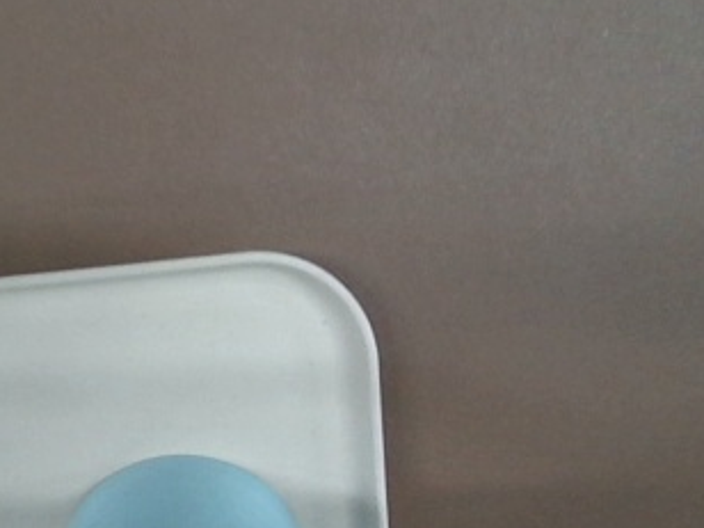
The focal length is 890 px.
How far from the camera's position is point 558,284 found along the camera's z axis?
0.271m

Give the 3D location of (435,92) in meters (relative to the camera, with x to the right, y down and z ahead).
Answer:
(0.022, -0.047, 0.257)

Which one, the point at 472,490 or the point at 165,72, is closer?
the point at 165,72

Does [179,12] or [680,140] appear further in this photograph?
[680,140]

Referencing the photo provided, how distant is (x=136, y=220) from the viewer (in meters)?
0.245

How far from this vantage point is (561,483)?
10.97 inches

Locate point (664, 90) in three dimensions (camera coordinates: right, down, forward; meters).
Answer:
(0.087, -0.048, 0.269)

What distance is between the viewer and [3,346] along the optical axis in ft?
0.789

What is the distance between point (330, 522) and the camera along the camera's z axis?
26.5 centimetres

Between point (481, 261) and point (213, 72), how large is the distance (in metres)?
0.093

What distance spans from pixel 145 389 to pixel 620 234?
0.145 meters

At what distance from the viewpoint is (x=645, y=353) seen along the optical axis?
0.278 metres

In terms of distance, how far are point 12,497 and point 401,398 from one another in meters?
0.119

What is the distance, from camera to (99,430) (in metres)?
0.249

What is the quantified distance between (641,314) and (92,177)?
16.5 cm

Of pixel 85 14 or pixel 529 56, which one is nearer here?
pixel 85 14

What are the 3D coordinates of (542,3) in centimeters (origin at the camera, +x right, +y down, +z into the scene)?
(5.1, -7.1, 26.0)

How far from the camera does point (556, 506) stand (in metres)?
0.279

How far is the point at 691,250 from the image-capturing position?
27.7 cm

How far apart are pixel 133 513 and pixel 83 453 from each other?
0.028m
